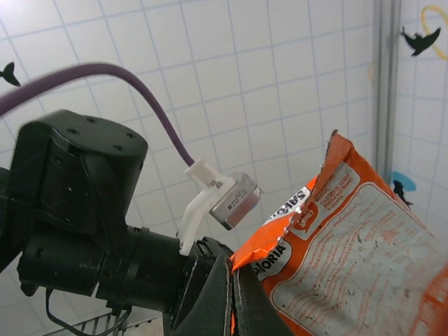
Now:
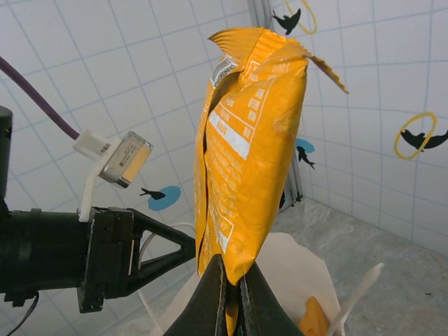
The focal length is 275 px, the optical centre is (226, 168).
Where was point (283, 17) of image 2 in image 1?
[414, 36]
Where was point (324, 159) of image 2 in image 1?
[426, 203]
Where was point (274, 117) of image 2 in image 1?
moved
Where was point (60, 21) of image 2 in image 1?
[182, 26]
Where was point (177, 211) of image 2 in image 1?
[249, 220]
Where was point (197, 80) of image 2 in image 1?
[299, 94]
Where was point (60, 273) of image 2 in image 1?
[146, 294]
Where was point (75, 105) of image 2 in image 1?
[179, 105]
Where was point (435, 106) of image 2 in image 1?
out of view
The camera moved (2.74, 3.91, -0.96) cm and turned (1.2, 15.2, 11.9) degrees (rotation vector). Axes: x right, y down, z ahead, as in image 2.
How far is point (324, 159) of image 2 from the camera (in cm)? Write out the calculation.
In image 1: (426, 203)
Lens distortion: small
With the camera's turn undone = (426, 203) rotated by (-1.2, -15.2, -11.9) degrees = (334, 174)
Disparity in y = 174 − 159 = 15 px
Pixels from centre = 174 − 168 = 6 px
Depth = (focal length × move down − pixels from centre × move ahead) ÷ disparity = (275 × 3.91 − 6 × (-0.96)) ÷ 15 = (1075.25 − (-5.76)) ÷ 15 = 1081.01 ÷ 15 = 72.1 cm
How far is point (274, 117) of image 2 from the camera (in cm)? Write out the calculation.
In image 1: it moved, so can't triangulate
Depth ≈ 6.5 cm
